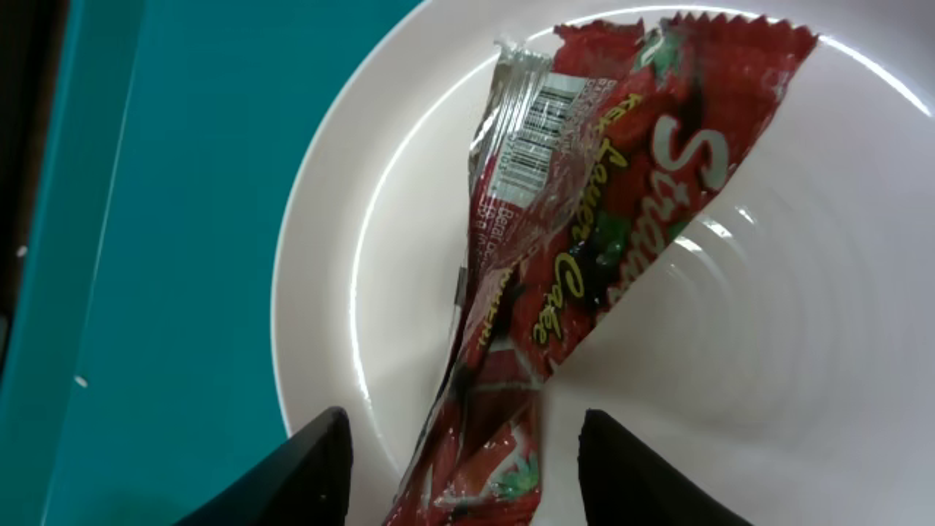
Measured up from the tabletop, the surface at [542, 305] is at 0.042m.
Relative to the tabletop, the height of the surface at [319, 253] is 0.019m.
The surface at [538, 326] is 0.042m above the tabletop.
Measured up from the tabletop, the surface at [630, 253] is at 0.048m.
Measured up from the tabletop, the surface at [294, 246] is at 0.023m.
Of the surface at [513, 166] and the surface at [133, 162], the surface at [513, 166] is higher.
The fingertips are 0.042m off the tabletop.
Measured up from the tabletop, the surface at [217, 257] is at 0.000m.
